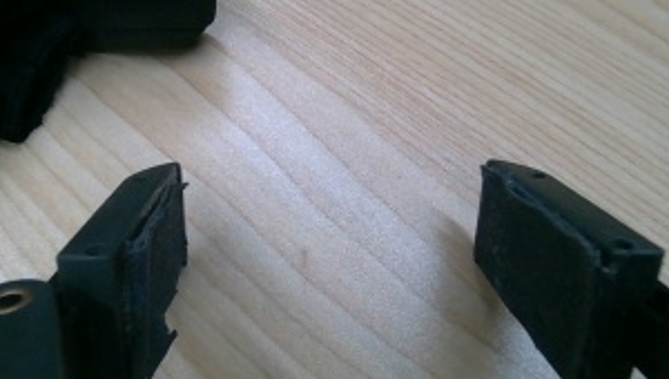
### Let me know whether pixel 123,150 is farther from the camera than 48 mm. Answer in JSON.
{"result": true}

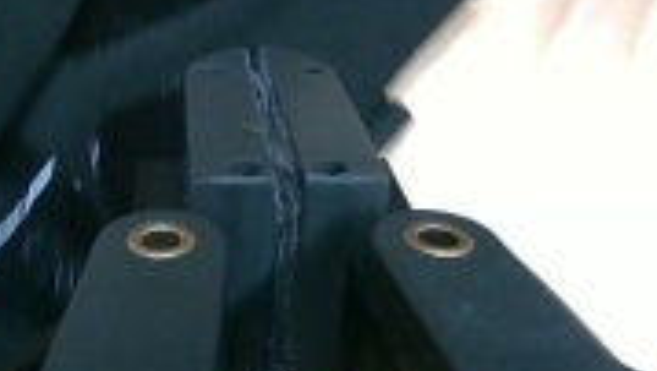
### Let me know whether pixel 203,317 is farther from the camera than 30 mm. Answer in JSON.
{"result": true}

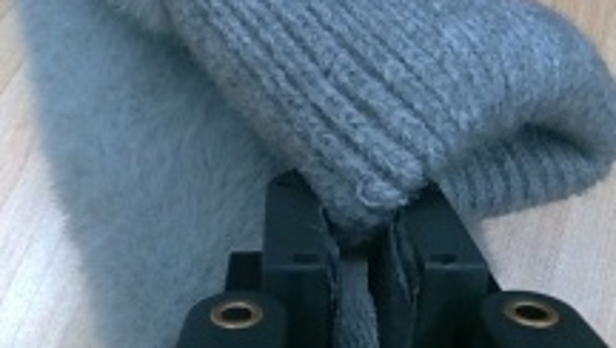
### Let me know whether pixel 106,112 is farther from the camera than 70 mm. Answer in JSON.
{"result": true}

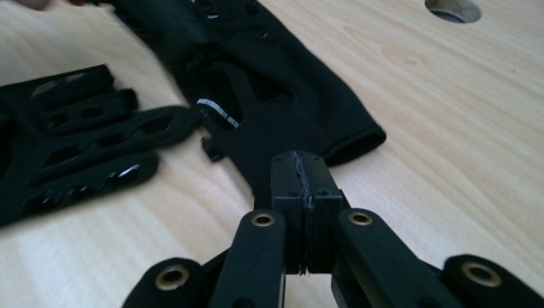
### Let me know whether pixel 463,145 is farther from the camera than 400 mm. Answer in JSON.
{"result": false}

